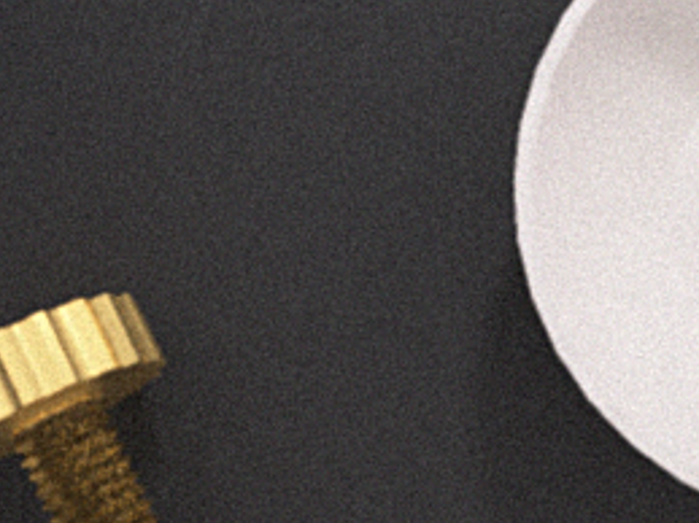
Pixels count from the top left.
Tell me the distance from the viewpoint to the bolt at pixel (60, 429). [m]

It's roughly 0.270 m from the lens.

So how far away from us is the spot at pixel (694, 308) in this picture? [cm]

27.5 cm.

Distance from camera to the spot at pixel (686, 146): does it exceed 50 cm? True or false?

False

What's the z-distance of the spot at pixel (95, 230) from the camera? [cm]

Looks like 30.6 cm.

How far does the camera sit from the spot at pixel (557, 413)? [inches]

11.1 in or so.

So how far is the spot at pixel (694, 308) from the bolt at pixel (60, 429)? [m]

About 0.127 m, straight-line.

